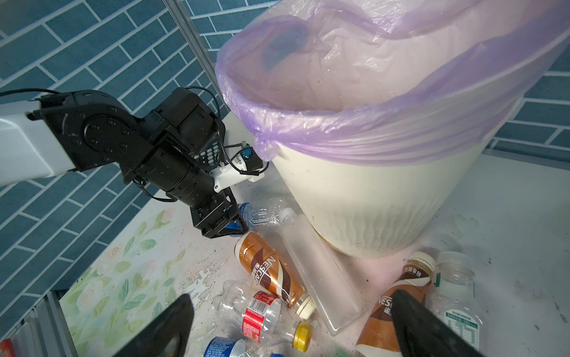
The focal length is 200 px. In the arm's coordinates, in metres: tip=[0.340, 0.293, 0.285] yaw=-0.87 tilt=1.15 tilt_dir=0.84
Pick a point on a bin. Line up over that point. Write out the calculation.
Bin: pixel (370, 200)
Where the gripper would land: (338, 335)
Error right in the image ~ 0.057 m
Error up in the image ~ 0.081 m
Image right, in the arm's axes = (cos(yaw), sin(yaw)) = (cos(-0.87), sin(-0.87)) = (0.645, -0.764)
Image up, in the arm's axes = (-sin(yaw), cos(yaw)) = (0.764, 0.645)
Move = error right * image right + error up * image up = 0.057 * (0.645, -0.764) + 0.081 * (0.764, 0.645) = (0.099, 0.009) m
New position = tip + move = (0.340, 0.293) + (0.099, 0.009) = (0.439, 0.302) m
Length of the move = sqrt(0.099**2 + 0.009**2) = 0.099 m
Already lined up (within 0.02 m)? 0.099 >= 0.02, so no
